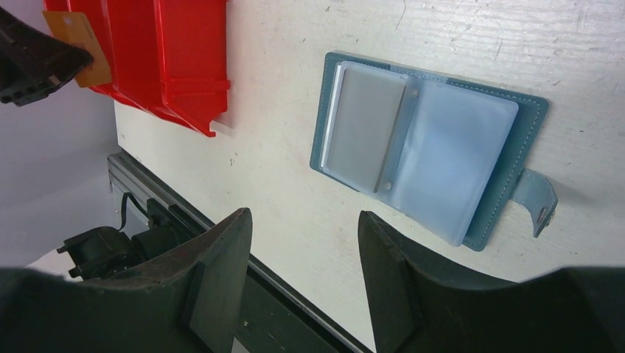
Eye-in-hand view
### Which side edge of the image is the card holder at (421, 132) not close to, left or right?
Left.

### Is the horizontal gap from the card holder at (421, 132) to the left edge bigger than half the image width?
Yes.

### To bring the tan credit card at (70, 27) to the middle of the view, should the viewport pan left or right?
Left.

